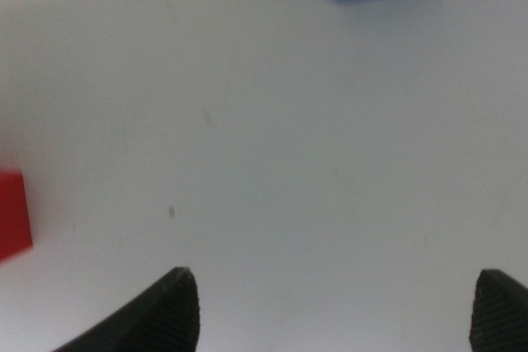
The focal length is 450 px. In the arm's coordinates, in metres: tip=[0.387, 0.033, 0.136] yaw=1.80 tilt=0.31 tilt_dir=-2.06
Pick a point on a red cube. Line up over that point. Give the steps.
Red cube: at (11, 237)
Where the gripper would land: (378, 211)
Offset right in the picture: about -0.226 m
Offset up in the picture: about -0.025 m
Picture right, in the arm's axes = (cos(yaw), sin(yaw)) = (cos(1.80), sin(1.80)) = (-0.227, 0.974)
Picture up, in the arm's axes = (-sin(yaw), cos(yaw)) = (-0.974, -0.227)
Move = offset right * picture right + offset up * picture up = -0.226 * (-0.227, 0.974) + (-0.025) * (-0.974, -0.227) = (0.076, -0.214) m
New position = tip + move = (0.387, 0.033) + (0.076, -0.214) = (0.463, -0.181) m
Distance to move = sqrt(0.076^2 + (-0.214)^2) = 0.227 m
Already lined up (within 0.02 m)? 0.227 >= 0.02, so no
